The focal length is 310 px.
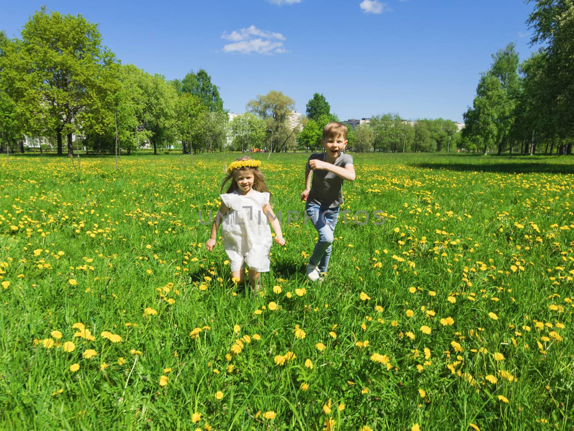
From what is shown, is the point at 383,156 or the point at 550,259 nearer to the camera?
the point at 550,259

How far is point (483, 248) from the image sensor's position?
475 cm

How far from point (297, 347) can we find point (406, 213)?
16.1 ft

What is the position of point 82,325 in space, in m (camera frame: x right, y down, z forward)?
(-1.45, 0.78, 2.24)

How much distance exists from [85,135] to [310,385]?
3868 cm

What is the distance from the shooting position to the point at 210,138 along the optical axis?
691 inches

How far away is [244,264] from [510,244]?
434 cm

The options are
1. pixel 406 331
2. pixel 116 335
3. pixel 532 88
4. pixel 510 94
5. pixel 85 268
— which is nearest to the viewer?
pixel 116 335

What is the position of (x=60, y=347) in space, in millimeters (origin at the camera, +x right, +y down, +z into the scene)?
(-1579, 918, 2200)

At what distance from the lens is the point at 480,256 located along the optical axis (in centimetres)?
448

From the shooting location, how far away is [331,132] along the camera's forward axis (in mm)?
3601

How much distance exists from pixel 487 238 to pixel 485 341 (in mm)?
3237

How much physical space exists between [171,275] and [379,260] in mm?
2689

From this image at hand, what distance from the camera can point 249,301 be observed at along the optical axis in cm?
307

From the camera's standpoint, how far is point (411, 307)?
3.18 metres

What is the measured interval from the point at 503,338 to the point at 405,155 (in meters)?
44.1

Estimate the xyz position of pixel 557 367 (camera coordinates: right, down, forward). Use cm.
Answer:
(196, 110, 224)

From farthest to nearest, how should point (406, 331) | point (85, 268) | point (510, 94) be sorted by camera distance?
point (510, 94) → point (85, 268) → point (406, 331)

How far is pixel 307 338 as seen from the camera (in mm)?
2577

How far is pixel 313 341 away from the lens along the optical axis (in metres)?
2.57

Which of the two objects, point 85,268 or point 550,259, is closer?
point 85,268

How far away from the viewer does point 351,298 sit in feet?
10.8

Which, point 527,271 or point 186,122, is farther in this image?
point 186,122
